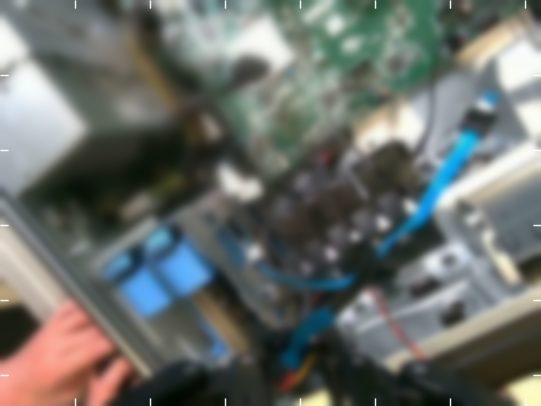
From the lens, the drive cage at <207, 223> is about 213 mm away.
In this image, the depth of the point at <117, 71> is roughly 226 mm.
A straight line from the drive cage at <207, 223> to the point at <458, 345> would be 154 mm long.
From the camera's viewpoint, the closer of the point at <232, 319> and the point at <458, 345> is the point at <458, 345>.
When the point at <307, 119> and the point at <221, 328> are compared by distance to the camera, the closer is the point at <221, 328>.
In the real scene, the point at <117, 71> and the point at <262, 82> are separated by 114 mm, point to point.
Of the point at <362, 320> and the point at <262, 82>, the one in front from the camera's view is the point at <362, 320>.
